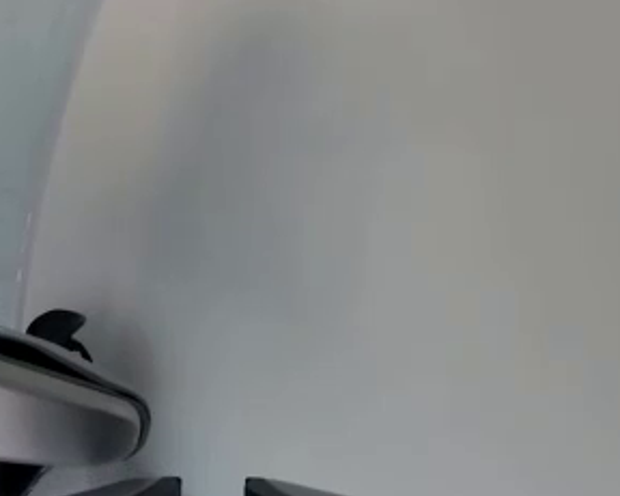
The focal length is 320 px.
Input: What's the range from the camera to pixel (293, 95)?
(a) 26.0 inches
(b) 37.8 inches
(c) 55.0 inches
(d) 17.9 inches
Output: a
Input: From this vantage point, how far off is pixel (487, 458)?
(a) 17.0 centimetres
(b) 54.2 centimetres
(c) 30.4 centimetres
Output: c
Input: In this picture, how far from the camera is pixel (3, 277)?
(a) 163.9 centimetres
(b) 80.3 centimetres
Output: b
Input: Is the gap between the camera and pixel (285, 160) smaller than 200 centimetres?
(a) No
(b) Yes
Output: b
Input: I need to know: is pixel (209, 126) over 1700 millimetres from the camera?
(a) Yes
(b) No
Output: b
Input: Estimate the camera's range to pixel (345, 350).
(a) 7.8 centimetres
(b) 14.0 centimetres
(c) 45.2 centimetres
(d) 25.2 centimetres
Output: c
